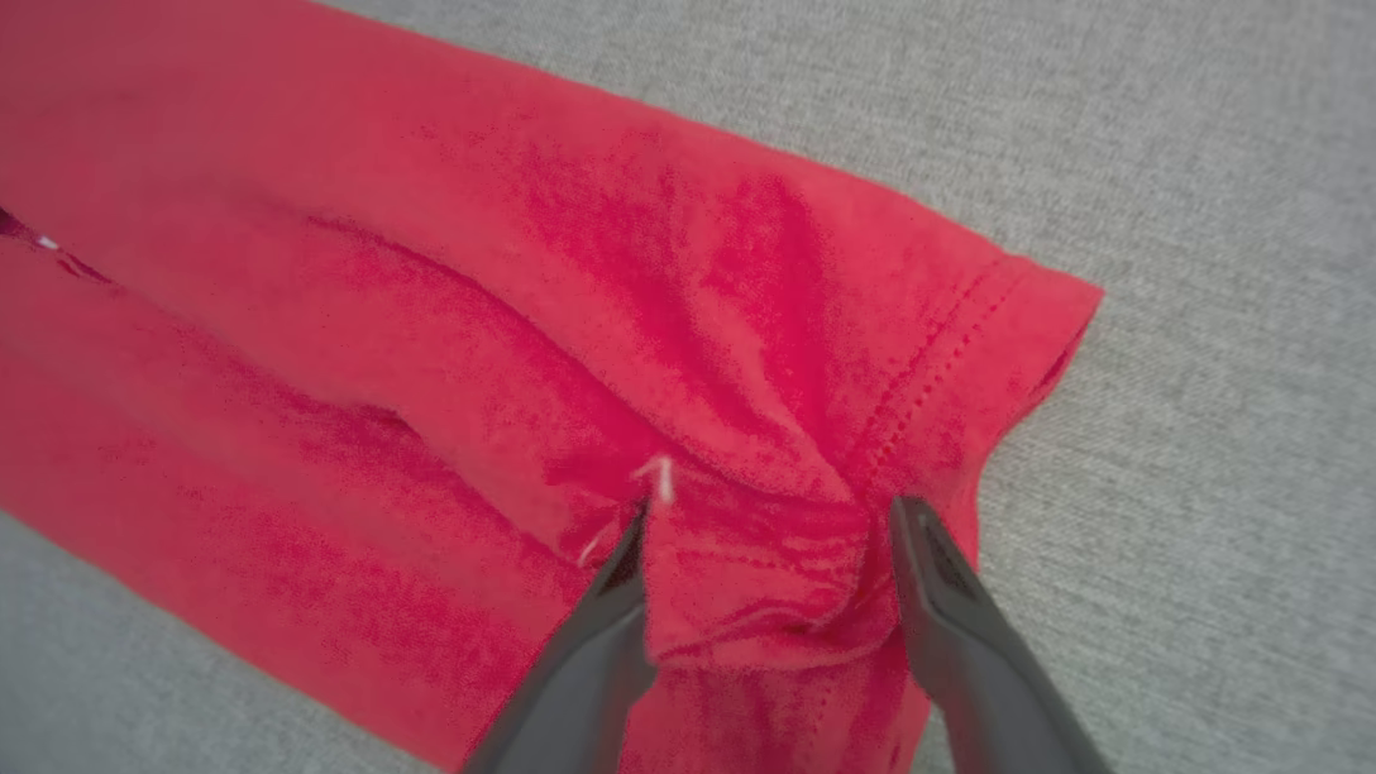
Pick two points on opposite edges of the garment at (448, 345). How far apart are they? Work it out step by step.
Physical span ≈ 13.9 cm
Endpoints: (307, 692), (557, 78)
Span in pixels = √((557 − 307)² + (692 − 78)²) = 663 px
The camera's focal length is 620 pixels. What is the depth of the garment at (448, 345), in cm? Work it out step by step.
Distance from the camera = focal length × physical span / span in pixels = 620 × 13.9 / 663 = 13.0 cm
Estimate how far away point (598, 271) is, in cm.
12.0
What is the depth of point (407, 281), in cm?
13.1
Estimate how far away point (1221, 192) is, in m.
0.119
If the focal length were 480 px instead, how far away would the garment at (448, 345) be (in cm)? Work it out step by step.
Distance from the camera = focal length × physical span / span in pixels = 480 × 13.9 / 663 = 10.1 cm
